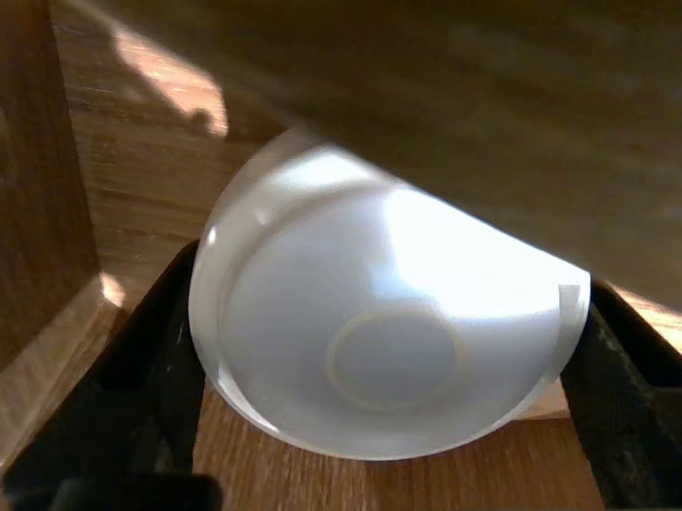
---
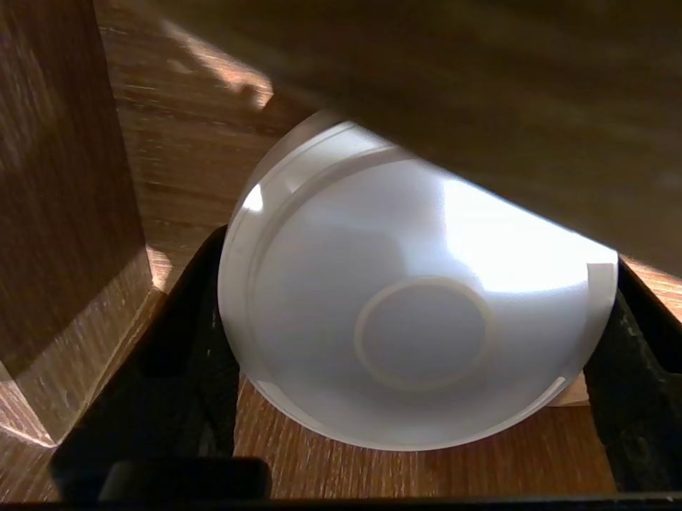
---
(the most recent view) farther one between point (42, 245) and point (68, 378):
point (68, 378)
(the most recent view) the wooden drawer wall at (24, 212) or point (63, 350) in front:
wooden drawer wall at (24, 212)
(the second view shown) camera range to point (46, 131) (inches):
4.4
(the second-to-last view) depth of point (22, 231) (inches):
4.6
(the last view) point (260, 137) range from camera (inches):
5.5
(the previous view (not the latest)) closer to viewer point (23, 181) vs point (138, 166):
point (23, 181)
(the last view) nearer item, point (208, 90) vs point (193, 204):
point (208, 90)
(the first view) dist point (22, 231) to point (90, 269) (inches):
1.6
